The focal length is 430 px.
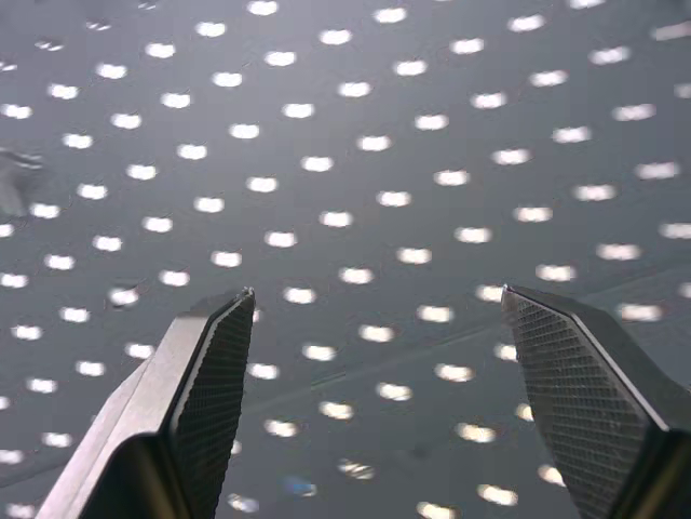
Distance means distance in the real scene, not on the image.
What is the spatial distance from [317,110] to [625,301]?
5.05 inches

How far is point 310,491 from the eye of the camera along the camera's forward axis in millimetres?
150

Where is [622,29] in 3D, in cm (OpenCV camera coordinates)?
(9.8, -8.3, 15.0)

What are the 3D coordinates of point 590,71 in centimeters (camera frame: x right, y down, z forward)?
(8.7, -6.8, 15.0)

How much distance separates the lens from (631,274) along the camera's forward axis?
143 millimetres

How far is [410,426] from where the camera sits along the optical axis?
147 mm

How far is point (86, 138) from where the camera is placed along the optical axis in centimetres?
17.1

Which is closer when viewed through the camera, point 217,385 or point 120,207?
point 217,385

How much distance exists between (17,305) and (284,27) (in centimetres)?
15.4

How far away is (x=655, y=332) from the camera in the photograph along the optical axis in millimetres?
140

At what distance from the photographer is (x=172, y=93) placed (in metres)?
0.169

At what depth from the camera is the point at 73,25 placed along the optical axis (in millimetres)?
176

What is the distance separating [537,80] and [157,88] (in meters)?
0.146

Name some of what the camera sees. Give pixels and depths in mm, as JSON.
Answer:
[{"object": "dark grey perforated pegboard", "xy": [356, 130], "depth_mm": 159}]

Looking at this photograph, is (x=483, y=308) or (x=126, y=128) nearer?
(x=483, y=308)

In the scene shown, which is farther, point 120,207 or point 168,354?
point 120,207

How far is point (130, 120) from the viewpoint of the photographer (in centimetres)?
17.0

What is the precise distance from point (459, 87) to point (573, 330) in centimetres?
11.2
